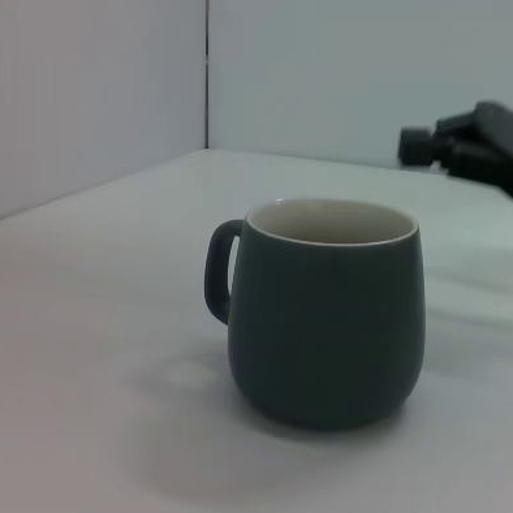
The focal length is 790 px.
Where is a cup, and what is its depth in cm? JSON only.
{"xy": [322, 311], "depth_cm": 33.9}
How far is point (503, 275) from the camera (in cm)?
55.7
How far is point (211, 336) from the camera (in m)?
0.44
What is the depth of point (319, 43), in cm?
83.7
